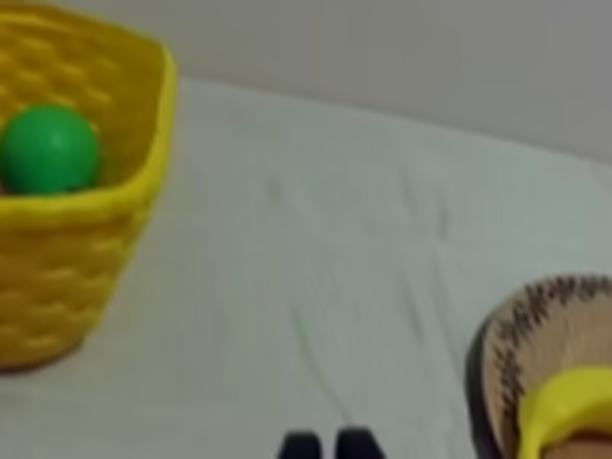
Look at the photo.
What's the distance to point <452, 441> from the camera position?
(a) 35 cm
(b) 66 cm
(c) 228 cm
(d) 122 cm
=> (a)
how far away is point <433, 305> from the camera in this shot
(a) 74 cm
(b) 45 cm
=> (b)
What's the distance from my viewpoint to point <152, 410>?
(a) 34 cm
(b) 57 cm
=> (a)
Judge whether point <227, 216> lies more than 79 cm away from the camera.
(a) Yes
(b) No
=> (b)
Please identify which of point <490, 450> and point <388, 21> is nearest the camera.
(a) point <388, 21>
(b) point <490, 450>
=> (b)
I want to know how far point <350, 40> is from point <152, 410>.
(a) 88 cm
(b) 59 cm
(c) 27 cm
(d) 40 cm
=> (d)
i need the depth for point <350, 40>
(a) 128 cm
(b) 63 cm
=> (b)
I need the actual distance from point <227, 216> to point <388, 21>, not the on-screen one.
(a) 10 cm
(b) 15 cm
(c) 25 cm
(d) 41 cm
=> (c)
